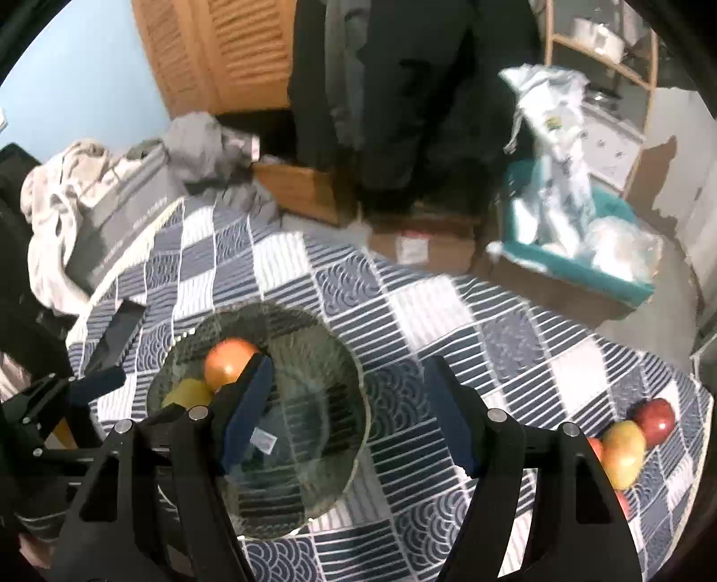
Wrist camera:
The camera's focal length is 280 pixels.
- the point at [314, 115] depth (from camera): 50cm.
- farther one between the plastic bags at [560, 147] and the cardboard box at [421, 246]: The cardboard box.
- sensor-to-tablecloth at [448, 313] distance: 28cm.
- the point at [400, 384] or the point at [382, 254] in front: The point at [400, 384].
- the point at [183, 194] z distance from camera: 51cm.
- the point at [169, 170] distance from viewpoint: 47cm.
